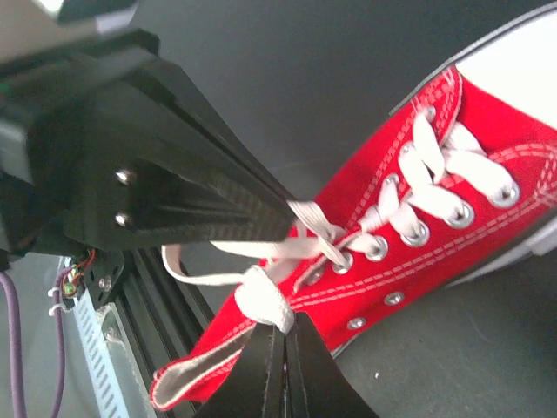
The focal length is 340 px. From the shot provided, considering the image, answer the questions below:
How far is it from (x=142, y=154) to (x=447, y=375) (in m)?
0.158

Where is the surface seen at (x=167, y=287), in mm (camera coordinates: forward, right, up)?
(300, -95, -69)

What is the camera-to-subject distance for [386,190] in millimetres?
146

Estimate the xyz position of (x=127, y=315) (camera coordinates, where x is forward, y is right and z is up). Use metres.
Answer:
(0.326, -0.142, -0.102)

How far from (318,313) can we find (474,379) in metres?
0.076

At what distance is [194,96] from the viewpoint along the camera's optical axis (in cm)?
12.7

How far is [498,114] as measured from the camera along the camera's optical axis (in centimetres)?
12.5

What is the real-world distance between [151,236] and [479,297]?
144 mm

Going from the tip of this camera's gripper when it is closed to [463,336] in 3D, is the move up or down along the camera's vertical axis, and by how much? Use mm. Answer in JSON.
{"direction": "down", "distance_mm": 23}

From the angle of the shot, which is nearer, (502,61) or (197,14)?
(502,61)

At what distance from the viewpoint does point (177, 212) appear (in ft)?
0.458

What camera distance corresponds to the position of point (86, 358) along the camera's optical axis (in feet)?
1.168

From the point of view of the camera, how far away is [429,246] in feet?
0.397

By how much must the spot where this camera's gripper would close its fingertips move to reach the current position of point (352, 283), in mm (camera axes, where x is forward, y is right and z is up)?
(36, 27, 5)

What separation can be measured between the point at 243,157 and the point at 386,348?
121 mm

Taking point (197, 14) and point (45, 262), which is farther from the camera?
point (45, 262)

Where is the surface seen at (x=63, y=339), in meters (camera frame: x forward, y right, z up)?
(0.398, -0.251, -0.153)

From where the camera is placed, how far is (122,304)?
0.337 m

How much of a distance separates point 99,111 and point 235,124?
7.74 inches

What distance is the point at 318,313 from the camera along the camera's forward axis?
137 millimetres

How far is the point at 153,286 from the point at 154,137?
23.3 centimetres

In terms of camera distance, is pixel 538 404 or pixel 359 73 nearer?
pixel 538 404

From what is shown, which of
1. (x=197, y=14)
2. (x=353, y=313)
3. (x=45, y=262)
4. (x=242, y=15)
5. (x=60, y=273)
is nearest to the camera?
(x=353, y=313)

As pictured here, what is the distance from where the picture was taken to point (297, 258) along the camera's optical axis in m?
0.144

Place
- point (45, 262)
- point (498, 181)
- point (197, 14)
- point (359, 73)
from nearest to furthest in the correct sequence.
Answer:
point (498, 181) → point (359, 73) → point (197, 14) → point (45, 262)

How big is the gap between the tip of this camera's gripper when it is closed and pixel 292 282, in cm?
5.0

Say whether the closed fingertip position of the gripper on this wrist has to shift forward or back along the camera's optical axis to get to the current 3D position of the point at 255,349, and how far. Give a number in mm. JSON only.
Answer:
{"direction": "back", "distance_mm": 24}
